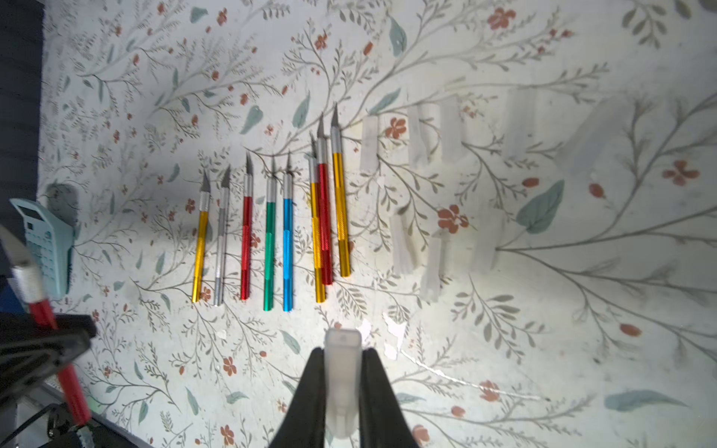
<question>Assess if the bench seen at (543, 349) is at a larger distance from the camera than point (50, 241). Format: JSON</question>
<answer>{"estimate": false}</answer>
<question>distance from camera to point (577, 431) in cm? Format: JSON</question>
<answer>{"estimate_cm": 14.1}</answer>
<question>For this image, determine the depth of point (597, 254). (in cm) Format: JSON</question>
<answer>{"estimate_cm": 14.0}</answer>
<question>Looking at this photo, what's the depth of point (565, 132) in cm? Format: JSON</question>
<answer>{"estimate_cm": 14.8}</answer>
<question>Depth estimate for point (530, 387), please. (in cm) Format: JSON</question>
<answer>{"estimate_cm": 15.0}</answer>
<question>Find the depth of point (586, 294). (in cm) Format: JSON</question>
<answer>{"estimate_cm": 14.1}</answer>
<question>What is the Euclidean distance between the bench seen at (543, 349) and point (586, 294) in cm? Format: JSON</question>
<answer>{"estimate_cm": 3.8}</answer>
